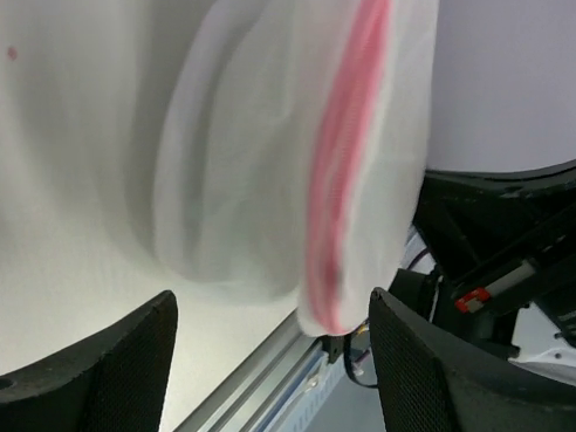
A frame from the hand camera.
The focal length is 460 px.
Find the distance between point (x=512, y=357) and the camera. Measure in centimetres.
40.9 centimetres

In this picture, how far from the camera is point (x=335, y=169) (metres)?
0.182 metres

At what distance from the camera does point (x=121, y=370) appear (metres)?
0.098 metres

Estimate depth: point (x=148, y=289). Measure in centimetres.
22.1 centimetres

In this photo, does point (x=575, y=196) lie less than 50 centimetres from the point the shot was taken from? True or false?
True

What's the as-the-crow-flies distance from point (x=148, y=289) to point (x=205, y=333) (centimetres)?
6.2 centimetres

